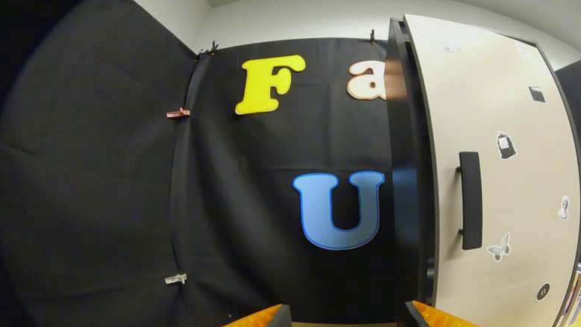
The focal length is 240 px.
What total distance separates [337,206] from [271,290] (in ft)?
1.46

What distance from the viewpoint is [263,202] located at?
847 millimetres

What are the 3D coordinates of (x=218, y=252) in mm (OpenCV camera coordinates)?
(-296, 376, 852)

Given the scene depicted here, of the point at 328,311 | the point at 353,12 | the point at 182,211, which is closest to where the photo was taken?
the point at 328,311

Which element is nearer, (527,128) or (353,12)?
(527,128)

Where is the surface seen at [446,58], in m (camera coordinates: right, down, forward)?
(0.277, -0.246, 0.349)

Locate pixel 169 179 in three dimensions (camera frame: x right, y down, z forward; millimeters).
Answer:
(-500, 56, 892)

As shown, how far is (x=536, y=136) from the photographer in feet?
0.88

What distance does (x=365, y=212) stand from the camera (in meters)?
0.76

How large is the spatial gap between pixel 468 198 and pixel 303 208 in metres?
0.58

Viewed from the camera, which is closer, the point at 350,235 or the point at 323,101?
the point at 350,235

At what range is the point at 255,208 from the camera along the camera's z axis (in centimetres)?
84.9

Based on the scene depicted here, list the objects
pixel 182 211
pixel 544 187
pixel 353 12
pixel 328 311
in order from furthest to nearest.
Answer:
pixel 353 12, pixel 182 211, pixel 328 311, pixel 544 187

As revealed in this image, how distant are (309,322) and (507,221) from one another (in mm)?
813

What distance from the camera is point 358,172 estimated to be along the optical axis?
0.80 m

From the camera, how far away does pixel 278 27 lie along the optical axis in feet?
3.59

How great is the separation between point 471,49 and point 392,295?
89.5cm

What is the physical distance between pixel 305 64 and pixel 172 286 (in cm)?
114.9

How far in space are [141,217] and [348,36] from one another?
1.23 m

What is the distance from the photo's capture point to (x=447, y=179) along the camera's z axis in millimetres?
310

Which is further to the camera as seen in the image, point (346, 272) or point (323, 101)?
point (323, 101)

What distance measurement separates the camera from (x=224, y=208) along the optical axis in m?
0.87

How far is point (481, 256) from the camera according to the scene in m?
0.27
